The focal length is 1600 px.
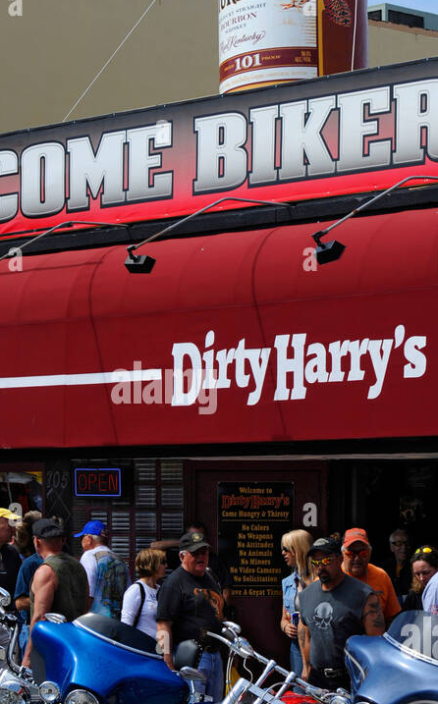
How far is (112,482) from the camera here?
634 inches

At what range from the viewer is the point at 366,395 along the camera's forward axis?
13.4 metres

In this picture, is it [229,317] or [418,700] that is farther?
[229,317]

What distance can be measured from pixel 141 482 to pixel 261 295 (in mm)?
2859

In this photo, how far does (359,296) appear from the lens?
528 inches

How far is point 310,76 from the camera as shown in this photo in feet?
52.8

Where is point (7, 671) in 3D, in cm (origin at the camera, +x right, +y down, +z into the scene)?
(-132, 199, 986)

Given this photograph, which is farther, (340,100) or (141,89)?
(141,89)

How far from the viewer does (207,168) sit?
15.8 metres

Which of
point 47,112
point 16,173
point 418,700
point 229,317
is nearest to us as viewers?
point 418,700

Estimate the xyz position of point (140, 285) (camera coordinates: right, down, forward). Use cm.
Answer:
(-73, -63, 1508)

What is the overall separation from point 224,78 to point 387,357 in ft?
15.1

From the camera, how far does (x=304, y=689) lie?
900 cm

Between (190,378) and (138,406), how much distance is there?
66 cm

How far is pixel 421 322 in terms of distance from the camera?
13.0m

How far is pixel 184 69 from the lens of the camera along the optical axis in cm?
2432

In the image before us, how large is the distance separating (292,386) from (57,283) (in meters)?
3.15

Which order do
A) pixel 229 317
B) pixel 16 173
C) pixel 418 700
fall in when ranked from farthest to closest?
pixel 16 173 > pixel 229 317 > pixel 418 700

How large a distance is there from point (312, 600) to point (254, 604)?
4914 millimetres

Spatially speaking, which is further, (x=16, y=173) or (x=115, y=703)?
(x=16, y=173)

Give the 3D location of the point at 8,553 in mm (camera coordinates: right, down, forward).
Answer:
(-1747, 1668, 13161)

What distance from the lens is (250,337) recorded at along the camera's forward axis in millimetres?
14184

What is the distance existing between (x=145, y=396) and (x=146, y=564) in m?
3.62
